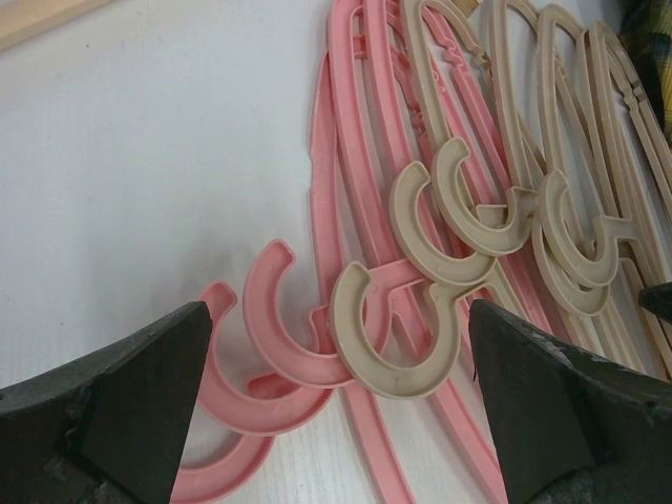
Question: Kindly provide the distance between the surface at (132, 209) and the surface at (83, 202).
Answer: 2.2 centimetres

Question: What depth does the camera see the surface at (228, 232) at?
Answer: 24.5 centimetres

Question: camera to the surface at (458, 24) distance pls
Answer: 35.2 centimetres

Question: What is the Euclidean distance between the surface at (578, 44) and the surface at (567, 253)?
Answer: 24.8 centimetres

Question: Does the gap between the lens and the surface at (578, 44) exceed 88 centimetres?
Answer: No

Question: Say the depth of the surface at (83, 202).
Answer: 22.2 centimetres

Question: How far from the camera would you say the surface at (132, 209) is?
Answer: 23.0 centimetres

